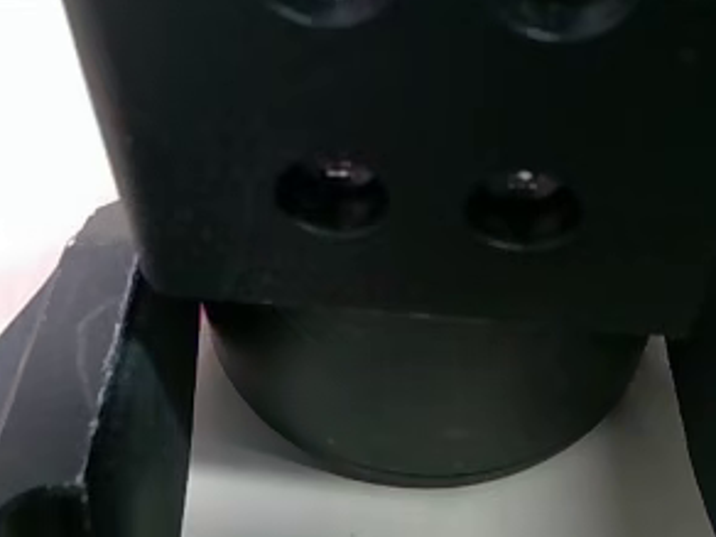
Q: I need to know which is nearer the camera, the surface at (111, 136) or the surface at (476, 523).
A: surface at (111, 136)
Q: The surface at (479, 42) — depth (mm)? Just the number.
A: 50
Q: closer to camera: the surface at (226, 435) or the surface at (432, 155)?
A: surface at (432, 155)
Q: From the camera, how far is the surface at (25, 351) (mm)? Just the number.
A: 67
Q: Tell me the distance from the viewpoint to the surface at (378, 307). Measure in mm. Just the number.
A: 64
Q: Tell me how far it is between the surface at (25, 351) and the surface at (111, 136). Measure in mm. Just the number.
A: 19
